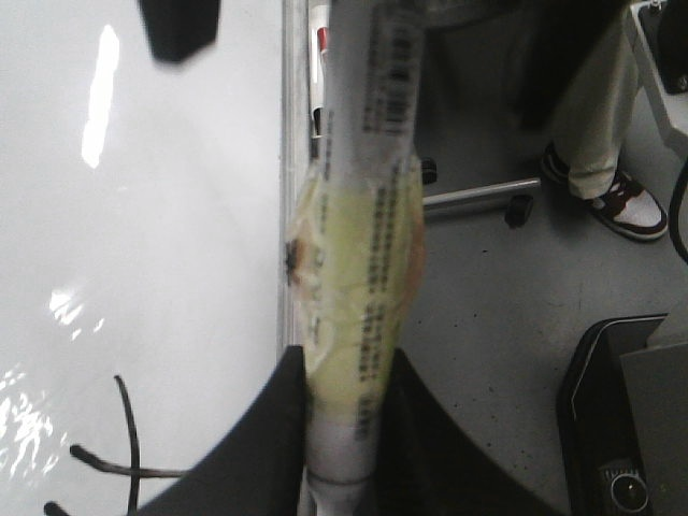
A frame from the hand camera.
How much distance separates the camera from the spot at pixel column 330, row 168?
(A) 1.6 inches
(B) 3.3 inches
(C) 14.6 inches
(D) 6.9 inches
Answer: (B)
The spot at pixel column 489, row 427 — depth?
(A) 18.7 inches
(B) 39.5 inches
(C) 27.2 inches
Answer: (B)
Could you estimate how much farther the spot at pixel column 454, row 291 is from the camera than the spot at pixel column 97, row 429?
(A) 18.5 inches
(B) 36.3 inches
Answer: (B)
Find the distance between the spot at pixel column 316, row 275 and the camera.
(A) 3.5 inches
(B) 0.8 inches
(C) 1.7 inches
(D) 0.4 inches
Answer: (A)
Looking at this photo, what's the depth of the spot at pixel column 427, row 184?
(A) 49.0 inches
(B) 91.7 inches
Answer: (A)
How far away from the viewer does the spot at pixel column 176, row 303 sit?
(A) 15.4 inches
(B) 9.9 inches
(C) 6.3 inches
(D) 24.2 inches
Answer: (B)
what is distance between the spot at pixel column 454, row 291 and the spot at pixel column 330, row 168
(A) 42.7 inches
(B) 93.3 inches
Answer: (A)
I need the actual distance from the spot at pixel column 489, row 427 to the spot at pixel column 427, row 184, not the on-screen one.
(A) 21.4 inches
(B) 43.6 inches
(C) 5.2 inches
(D) 10.5 inches
Answer: (A)
